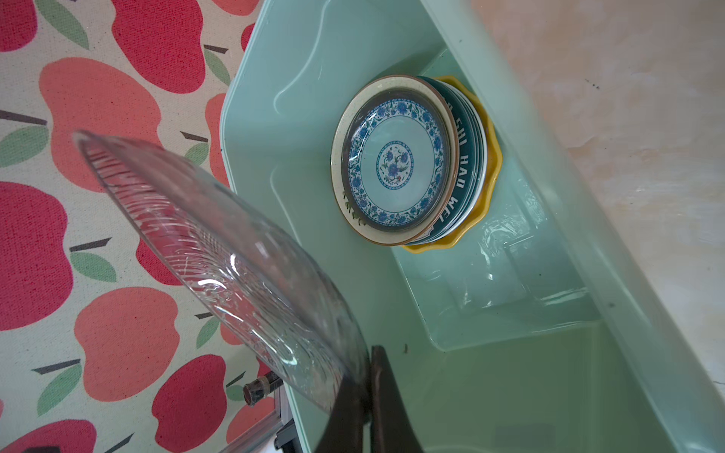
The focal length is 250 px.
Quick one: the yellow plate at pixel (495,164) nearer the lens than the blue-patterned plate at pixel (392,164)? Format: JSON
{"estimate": true}

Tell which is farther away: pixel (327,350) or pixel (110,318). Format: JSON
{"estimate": "pixel (110,318)"}

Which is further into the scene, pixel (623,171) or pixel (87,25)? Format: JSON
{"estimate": "pixel (87,25)"}

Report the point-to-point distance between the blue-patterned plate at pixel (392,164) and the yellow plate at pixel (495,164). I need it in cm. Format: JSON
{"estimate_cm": 11.2}

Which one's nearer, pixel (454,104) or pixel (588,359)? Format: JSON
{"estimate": "pixel (588,359)"}

